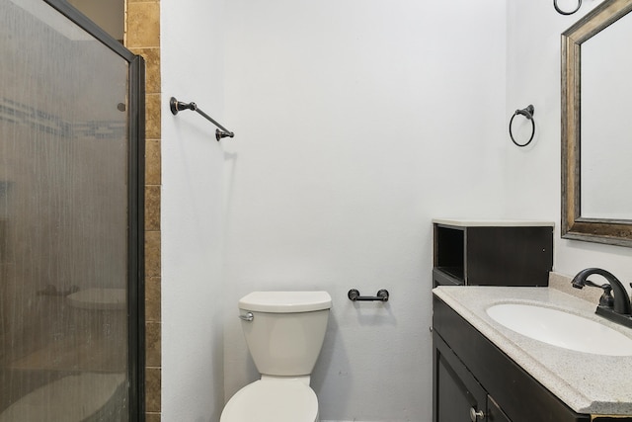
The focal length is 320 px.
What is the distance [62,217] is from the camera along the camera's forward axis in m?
0.76

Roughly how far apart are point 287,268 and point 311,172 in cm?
51

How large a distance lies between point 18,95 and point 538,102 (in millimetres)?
1747

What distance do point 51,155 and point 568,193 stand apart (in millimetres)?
1588

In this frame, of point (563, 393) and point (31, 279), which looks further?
point (31, 279)

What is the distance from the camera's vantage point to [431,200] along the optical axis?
1653 millimetres

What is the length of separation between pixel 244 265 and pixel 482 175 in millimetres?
1309

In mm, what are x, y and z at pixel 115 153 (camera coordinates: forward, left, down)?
(965, 601, -171)

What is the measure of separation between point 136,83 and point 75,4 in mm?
757

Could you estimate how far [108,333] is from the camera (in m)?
0.93

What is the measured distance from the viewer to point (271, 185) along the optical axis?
169 centimetres

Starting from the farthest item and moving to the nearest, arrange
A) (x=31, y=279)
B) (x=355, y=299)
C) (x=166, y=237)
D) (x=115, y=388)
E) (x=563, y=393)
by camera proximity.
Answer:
(x=355, y=299) > (x=166, y=237) > (x=115, y=388) > (x=31, y=279) > (x=563, y=393)

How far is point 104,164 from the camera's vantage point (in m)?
0.91

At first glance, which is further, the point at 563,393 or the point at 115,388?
the point at 115,388

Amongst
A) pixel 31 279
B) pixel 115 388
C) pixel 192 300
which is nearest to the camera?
pixel 31 279

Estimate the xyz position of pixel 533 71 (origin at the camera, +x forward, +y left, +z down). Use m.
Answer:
(1.43, -0.97, -0.62)

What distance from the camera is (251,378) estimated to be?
170 cm

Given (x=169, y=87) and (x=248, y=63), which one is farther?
(x=248, y=63)

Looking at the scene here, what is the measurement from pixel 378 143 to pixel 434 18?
0.69m

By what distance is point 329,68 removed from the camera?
1.67 m

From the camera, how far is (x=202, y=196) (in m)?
1.44

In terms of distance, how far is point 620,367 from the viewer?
61 cm

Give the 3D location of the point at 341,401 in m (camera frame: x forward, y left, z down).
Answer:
(1.66, -0.13, 0.98)
